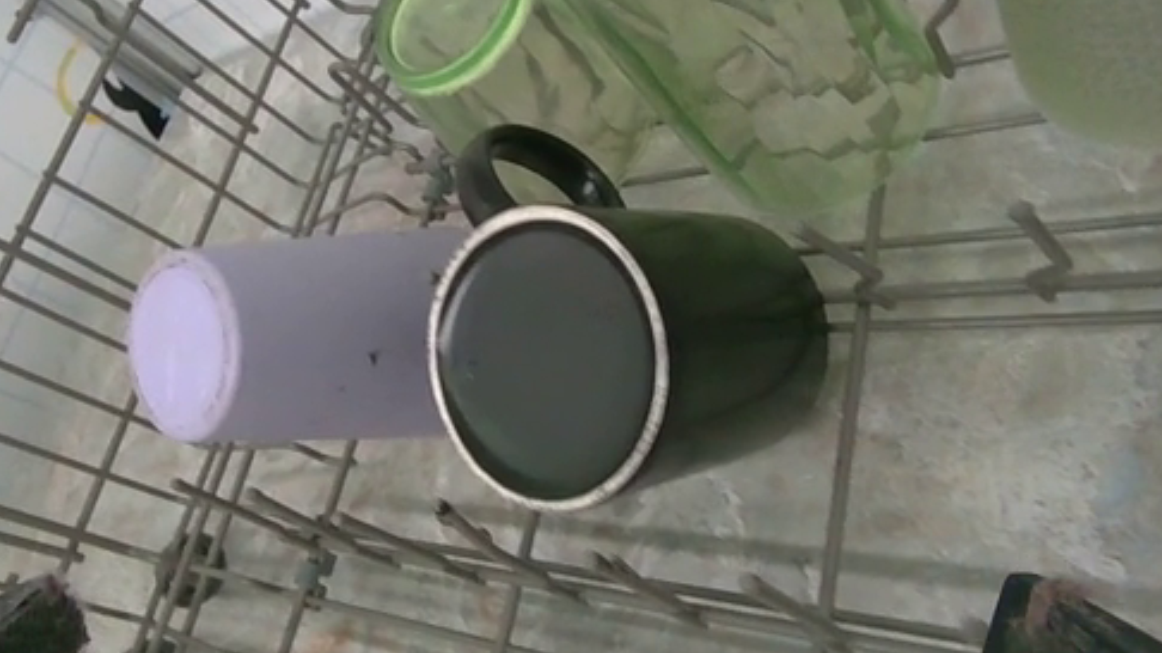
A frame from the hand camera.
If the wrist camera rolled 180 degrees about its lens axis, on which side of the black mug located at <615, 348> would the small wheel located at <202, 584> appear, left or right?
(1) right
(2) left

(1) right

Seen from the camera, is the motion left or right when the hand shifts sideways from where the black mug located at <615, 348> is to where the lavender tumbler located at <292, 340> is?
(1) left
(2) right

(1) left

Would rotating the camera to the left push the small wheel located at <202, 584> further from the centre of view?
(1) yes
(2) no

(2) no

